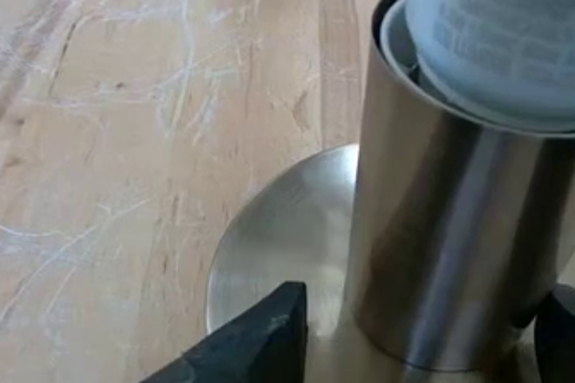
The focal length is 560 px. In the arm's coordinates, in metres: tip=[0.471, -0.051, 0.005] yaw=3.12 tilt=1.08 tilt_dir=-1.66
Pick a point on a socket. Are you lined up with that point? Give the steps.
Socket: pixel (483, 243)
Spot straight below the gripper: (420, 322)
Gap right in the image ~ 0.002 m
Gap up in the image ~ -0.008 m (measured parallel to the ground, though from here the point appears above the landing spot)
Image right, in the arm's axes = (cos(yaw), sin(yaw)) = (cos(3.12), sin(3.12)) = (-1.000, 0.022)
Image up, in the arm's axes = (-sin(yaw), cos(yaw)) = (-0.022, -1.000)
Move = gap right * image right + gap up * image up = 0.002 * (-1.000, 0.022) + (-0.008) * (-0.022, -1.000) = (-0.002, 0.008) m
Goal = tip + move = (0.471, -0.051) + (-0.002, 0.008) = (0.469, -0.043) m
Distance to move = sqrt((-0.002)**2 + 0.008**2) = 0.008 m
Lined up (within 0.02 m)? 0.008 < 0.02, so yes
